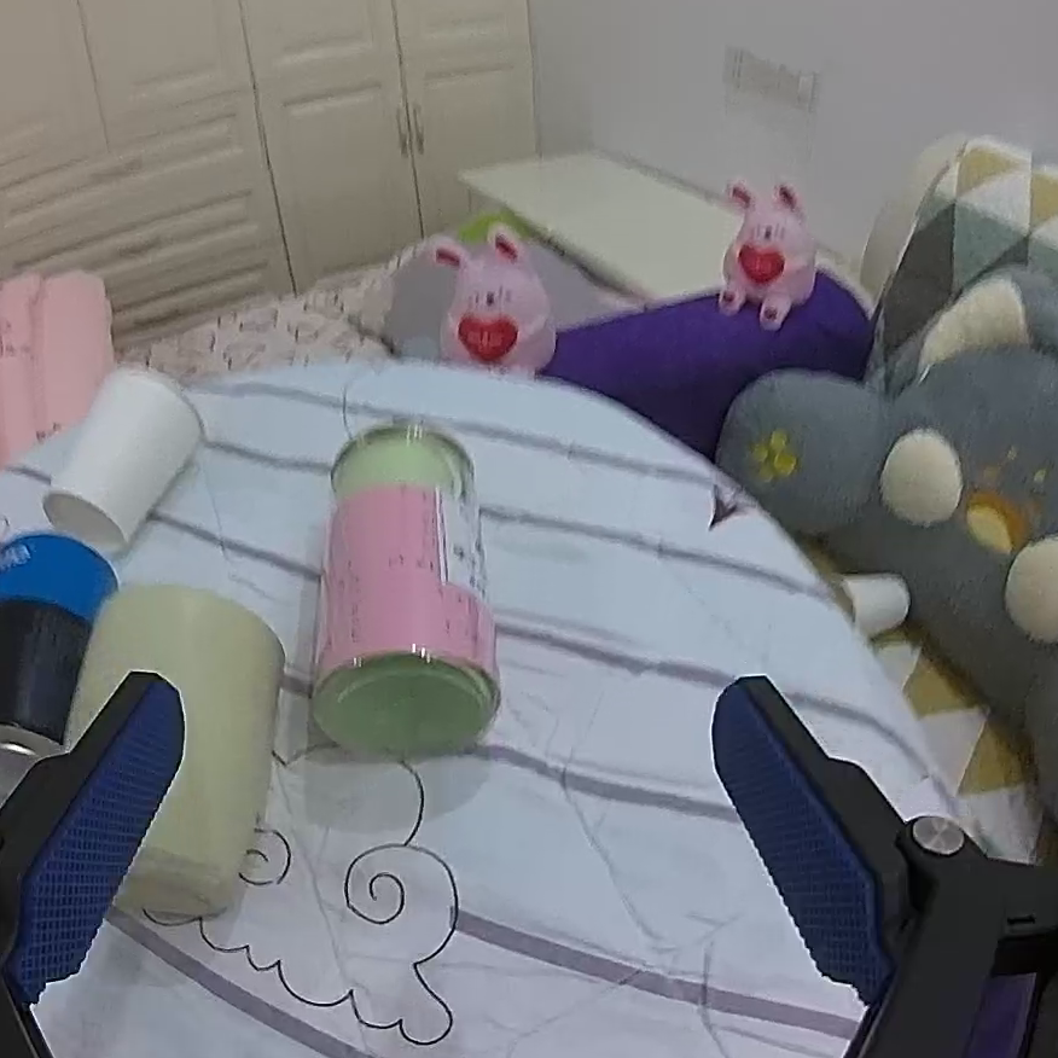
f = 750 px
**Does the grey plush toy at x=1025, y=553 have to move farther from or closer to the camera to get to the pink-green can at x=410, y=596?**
closer

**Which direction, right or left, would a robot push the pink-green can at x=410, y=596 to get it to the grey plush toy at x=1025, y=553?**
right

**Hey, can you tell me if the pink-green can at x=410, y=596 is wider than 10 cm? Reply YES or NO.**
NO

